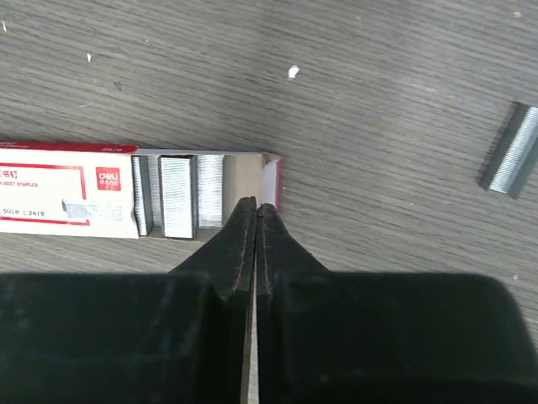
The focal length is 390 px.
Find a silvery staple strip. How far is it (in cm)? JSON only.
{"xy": [531, 128], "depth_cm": 15.0}
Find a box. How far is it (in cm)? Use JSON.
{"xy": [38, 188], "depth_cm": 16.1}
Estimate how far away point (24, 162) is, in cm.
15.8
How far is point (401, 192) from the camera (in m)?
0.163
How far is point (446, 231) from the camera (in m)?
0.167
